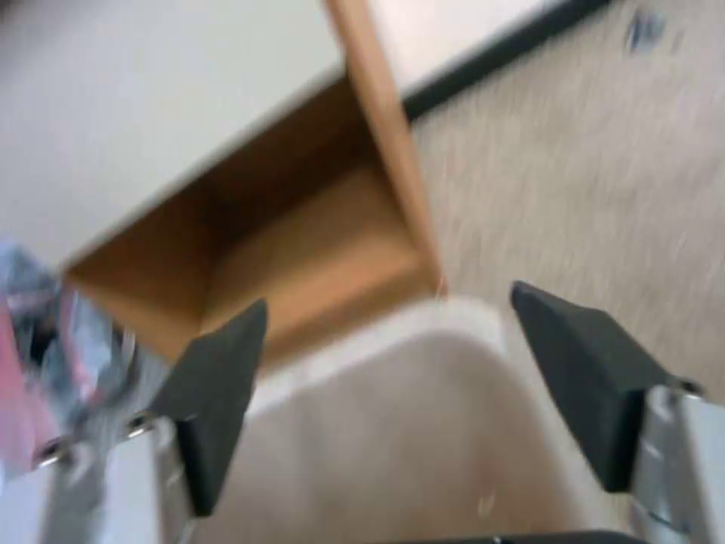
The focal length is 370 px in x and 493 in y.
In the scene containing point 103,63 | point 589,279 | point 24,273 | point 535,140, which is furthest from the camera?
point 24,273

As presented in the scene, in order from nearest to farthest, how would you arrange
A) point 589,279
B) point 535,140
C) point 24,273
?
point 589,279
point 535,140
point 24,273

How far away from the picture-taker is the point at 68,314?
77.9 cm

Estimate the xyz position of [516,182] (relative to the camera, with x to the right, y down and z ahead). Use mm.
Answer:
(234, -101, 554)

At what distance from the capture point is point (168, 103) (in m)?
0.34

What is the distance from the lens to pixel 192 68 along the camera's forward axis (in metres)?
0.32

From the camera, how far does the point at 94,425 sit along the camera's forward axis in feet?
2.42

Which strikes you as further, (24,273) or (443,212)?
(24,273)

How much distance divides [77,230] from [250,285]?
0.25m

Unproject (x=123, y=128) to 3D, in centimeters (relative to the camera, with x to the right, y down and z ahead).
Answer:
(-22.5, -10.1, 34.2)

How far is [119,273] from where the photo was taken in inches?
19.47

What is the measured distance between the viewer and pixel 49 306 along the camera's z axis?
814 millimetres

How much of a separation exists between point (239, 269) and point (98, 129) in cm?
32.2

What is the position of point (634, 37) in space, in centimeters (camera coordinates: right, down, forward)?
(44.3, -28.5, 59.0)

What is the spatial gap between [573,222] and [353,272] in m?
0.30

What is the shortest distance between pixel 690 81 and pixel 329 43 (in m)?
0.53

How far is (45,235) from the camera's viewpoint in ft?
1.30

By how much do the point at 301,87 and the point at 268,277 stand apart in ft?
0.99

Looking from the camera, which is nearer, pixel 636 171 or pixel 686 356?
pixel 686 356

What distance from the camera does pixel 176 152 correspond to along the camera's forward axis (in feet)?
1.19

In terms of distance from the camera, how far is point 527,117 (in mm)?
607

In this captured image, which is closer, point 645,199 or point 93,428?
point 645,199

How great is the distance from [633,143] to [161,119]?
589 millimetres
